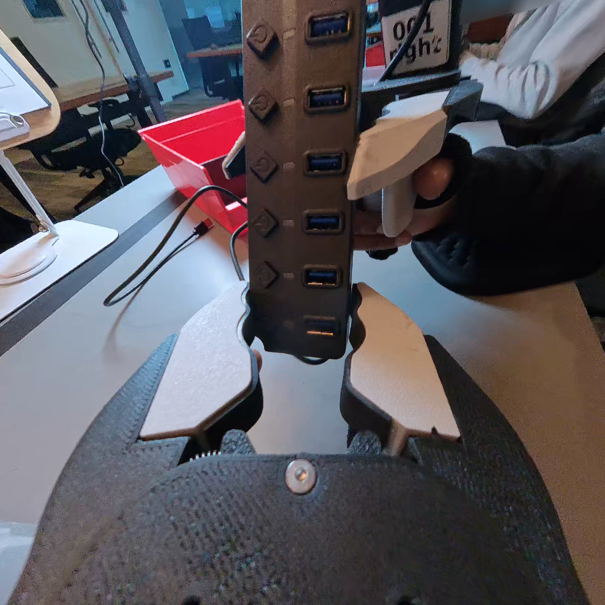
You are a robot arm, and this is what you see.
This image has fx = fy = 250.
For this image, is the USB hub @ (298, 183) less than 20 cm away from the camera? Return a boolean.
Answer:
True
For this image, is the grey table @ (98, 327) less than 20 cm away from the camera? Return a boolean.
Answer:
False
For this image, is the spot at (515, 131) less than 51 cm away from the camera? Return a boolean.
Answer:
False
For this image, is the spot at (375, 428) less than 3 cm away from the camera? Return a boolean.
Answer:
False
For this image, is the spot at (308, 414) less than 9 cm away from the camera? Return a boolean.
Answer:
False
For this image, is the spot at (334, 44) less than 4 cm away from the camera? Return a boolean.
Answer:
False
